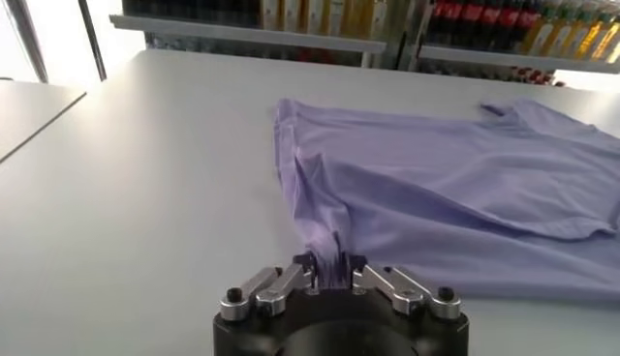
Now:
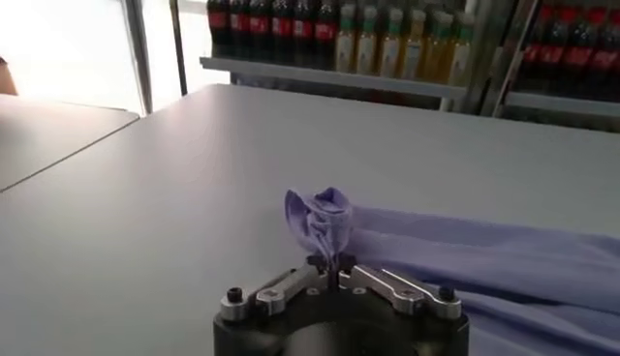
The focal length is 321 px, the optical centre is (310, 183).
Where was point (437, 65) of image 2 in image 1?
[358, 21]
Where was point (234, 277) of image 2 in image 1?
[244, 225]
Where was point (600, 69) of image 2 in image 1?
[489, 24]
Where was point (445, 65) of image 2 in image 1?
[365, 21]
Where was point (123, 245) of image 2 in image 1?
[134, 214]
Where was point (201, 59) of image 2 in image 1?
[112, 17]
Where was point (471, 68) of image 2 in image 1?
[388, 23]
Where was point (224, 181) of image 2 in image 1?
[202, 149]
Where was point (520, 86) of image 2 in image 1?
[429, 40]
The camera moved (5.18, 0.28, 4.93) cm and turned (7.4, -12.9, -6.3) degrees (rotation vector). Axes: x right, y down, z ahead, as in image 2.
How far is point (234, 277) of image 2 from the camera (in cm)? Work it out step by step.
Match in image 1: (244, 225)
Lens distortion: small
With the camera's turn undone = (244, 225) rotated by (-7.4, 12.9, 6.3) degrees = (310, 263)
Shift in x = 310 − 234 = 76 px
Pixels from centre = 310 − 310 = 0 px
Depth = (focal length × move right − pixels from centre × move ahead) / shift = (321 × 5.18 − 0 × 4.93) / 76 = (1662.78 − 0) / 76 = 1662.78 / 76 = 21.9 cm
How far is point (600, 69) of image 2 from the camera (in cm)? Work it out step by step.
Match in image 1: (489, 24)
Lens distortion: small
With the camera's turn undone = (489, 24) rotated by (-7.4, 12.9, 6.3) degrees = (603, 77)
Shift in y = 77 − 69 = 8 px, too small to triangulate
Estimated depth ≈ 94.2 cm
